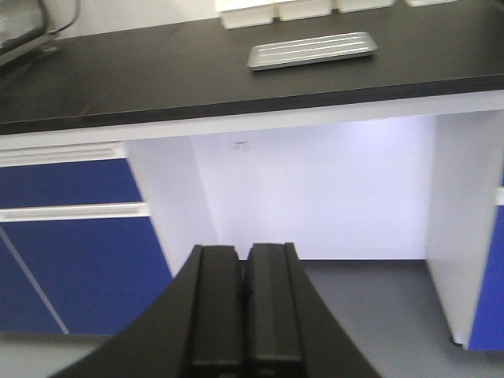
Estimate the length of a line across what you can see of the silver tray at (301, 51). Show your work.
True size ≈ 24.0 cm
Edge pixels: (249, 59), (373, 42)
Size in pixels = √((373 - 249)² + (59 - 42)²) = 125 px
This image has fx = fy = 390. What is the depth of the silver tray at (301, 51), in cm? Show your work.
Depth = focal length · true size / size in pixels = 390 · 24.0 / 125 = 74.9 cm
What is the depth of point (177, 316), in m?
0.082
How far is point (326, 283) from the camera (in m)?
1.314
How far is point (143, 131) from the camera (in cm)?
68.5
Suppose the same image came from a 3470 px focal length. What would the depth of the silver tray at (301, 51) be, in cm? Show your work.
Depth = focal length · true size / size in pixels = 3470 · 24.0 / 125 = 666.2 cm
